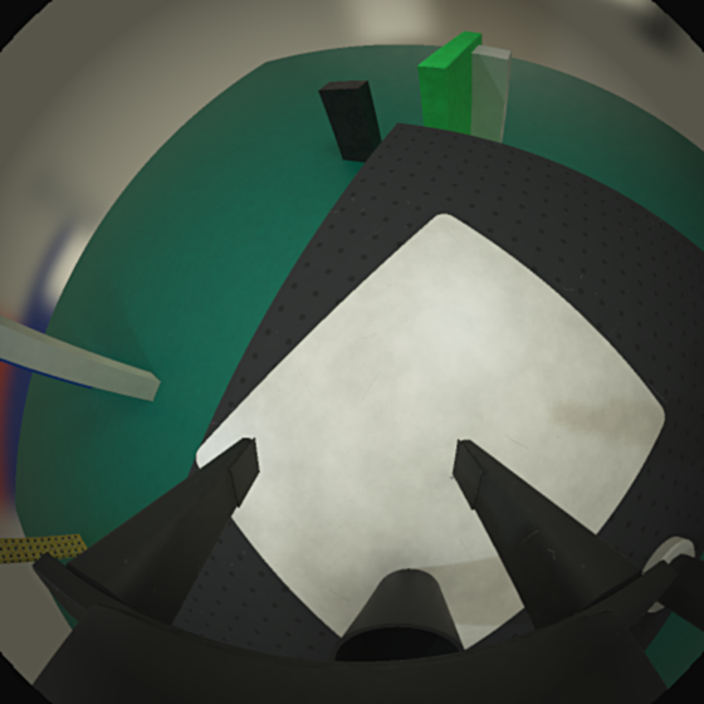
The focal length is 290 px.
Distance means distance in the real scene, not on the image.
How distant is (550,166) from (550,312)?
0.242 metres

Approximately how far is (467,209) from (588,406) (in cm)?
24.5

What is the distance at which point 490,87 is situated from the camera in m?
0.820

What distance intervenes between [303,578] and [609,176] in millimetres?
2462

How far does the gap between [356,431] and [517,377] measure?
150mm

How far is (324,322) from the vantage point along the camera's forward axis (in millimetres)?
280

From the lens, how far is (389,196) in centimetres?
31.1

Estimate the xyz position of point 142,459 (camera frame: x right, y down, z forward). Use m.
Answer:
(-1.242, 0.638, 1.307)

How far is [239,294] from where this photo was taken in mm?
1432

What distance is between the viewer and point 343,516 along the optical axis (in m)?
0.224

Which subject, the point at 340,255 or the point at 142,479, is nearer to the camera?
the point at 340,255

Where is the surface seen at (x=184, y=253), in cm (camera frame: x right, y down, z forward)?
(-116.7, -68.6, 168.4)

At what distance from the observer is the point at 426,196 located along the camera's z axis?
0.299 metres

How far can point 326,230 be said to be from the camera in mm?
315

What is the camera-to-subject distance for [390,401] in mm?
244

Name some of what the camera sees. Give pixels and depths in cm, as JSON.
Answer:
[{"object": "cup", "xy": [401, 609], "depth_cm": 12.3}]

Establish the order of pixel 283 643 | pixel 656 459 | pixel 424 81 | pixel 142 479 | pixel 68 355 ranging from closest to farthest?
1. pixel 656 459
2. pixel 283 643
3. pixel 424 81
4. pixel 68 355
5. pixel 142 479

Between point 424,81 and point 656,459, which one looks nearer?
point 656,459
